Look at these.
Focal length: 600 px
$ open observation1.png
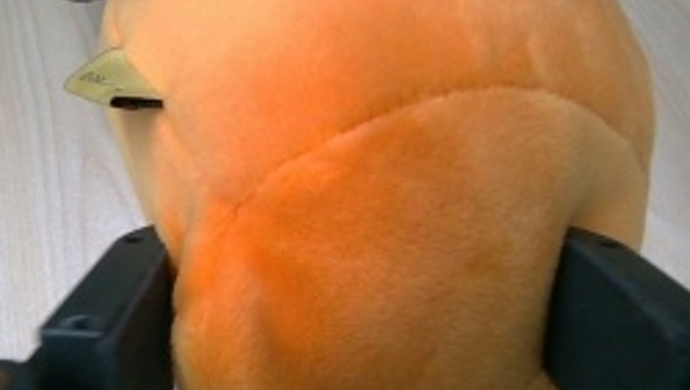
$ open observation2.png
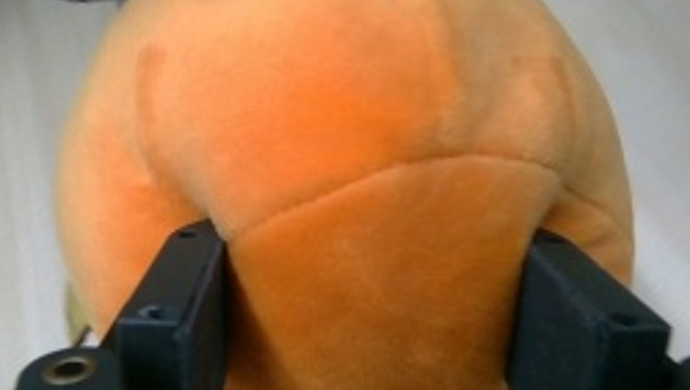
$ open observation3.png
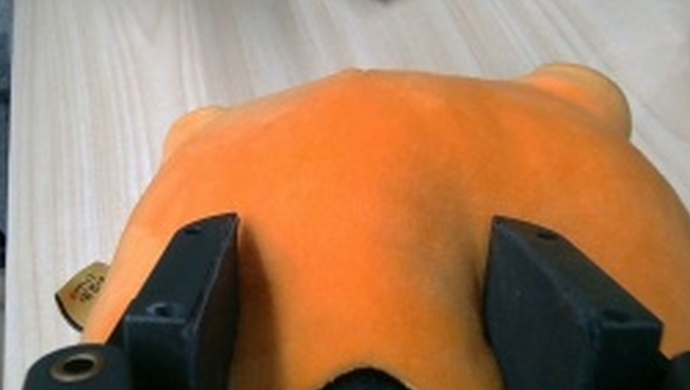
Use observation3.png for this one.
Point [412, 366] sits 0.07 m from the camera.
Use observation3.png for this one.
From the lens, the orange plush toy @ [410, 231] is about 0.08 m away.
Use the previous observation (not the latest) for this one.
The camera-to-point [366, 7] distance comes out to 0.09 m.
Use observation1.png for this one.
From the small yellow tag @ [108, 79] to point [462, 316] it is 0.06 m.
